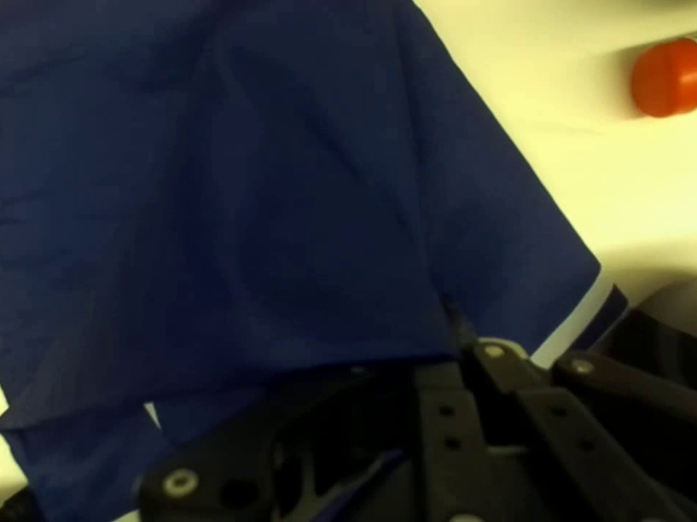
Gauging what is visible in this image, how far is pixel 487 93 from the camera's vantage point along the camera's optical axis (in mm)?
252

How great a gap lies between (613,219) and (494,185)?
0.212ft

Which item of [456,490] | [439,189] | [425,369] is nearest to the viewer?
[456,490]

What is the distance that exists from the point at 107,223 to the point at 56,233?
25mm

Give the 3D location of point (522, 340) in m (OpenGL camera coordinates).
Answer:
(0.077, -0.035, -0.240)

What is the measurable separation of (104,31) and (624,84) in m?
0.237

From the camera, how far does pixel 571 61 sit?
25.4 centimetres

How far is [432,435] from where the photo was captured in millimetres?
91

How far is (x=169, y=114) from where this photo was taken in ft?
0.771

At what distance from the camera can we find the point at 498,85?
0.253m

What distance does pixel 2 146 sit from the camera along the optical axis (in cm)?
24.0

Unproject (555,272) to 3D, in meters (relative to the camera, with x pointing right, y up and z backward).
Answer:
(0.094, -0.005, -0.246)

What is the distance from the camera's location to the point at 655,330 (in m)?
0.232

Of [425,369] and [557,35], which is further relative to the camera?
[557,35]

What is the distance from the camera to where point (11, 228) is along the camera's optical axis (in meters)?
0.243

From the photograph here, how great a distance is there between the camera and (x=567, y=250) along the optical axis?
9.74 inches

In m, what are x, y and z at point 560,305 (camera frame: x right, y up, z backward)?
(0.096, -0.020, -0.246)

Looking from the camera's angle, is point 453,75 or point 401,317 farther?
point 453,75

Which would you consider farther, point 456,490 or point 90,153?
point 90,153

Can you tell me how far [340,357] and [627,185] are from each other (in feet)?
0.649

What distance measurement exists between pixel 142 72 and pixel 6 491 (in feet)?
0.711

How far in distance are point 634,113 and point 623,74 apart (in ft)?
0.062

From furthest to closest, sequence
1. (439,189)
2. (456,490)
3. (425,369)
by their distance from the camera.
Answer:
(439,189) > (425,369) > (456,490)
